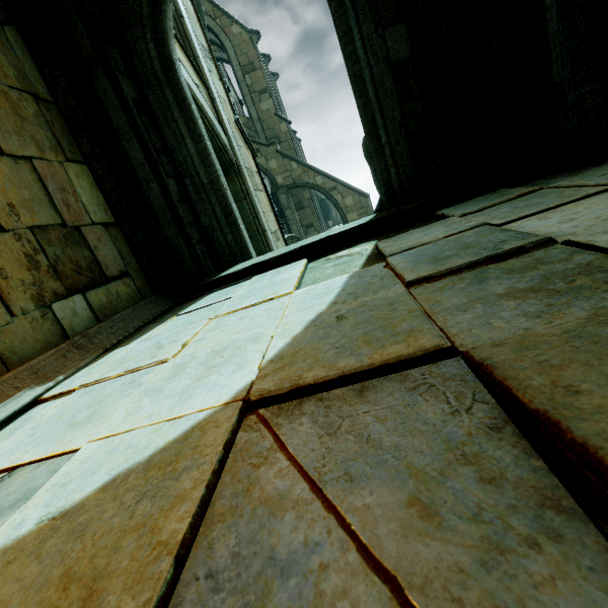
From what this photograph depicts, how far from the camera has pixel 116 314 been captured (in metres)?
3.79

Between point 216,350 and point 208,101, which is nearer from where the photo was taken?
point 216,350

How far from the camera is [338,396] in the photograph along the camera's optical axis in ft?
3.72

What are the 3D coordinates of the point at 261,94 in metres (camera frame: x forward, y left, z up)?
(25.33, 3.27, 16.24)

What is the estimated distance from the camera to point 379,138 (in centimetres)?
492

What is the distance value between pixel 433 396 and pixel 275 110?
1150 inches

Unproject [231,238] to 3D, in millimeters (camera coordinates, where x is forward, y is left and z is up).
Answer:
(5395, 1203, 1079)

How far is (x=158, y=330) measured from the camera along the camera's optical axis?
343 centimetres

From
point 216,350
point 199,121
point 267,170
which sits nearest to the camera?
point 216,350

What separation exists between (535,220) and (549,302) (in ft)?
4.58

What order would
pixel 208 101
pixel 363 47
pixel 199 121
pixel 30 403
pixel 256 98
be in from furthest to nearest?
1. pixel 256 98
2. pixel 208 101
3. pixel 199 121
4. pixel 363 47
5. pixel 30 403

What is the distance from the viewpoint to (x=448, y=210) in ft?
12.1

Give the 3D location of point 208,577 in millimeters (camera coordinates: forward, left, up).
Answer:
(685, 203, -581)

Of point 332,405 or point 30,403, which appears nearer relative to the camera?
point 332,405

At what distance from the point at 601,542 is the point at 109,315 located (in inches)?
167

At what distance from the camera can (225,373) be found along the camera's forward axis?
161 centimetres

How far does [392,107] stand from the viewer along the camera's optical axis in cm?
457

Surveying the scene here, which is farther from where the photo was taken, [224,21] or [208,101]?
[224,21]

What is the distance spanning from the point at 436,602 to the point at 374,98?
533 centimetres

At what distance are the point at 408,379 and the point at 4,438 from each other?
2.43 metres

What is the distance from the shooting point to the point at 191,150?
16.4 ft

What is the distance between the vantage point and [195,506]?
2.78ft

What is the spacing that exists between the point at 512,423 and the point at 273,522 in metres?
0.62
